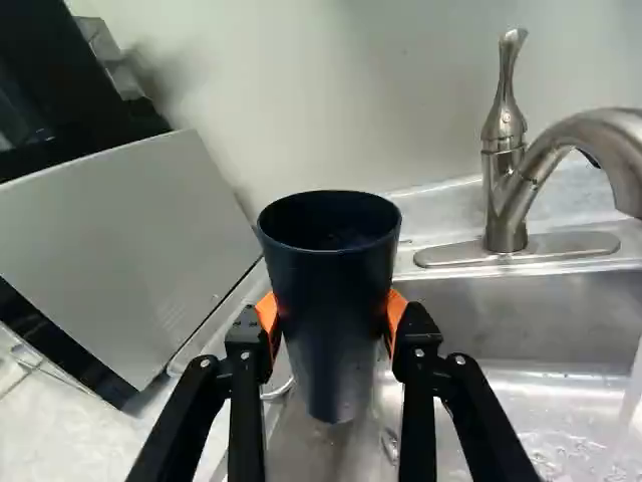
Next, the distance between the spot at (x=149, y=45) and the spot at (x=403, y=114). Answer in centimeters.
50.9

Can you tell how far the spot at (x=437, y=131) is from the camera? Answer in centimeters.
39.7

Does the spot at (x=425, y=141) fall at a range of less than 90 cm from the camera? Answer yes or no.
Yes

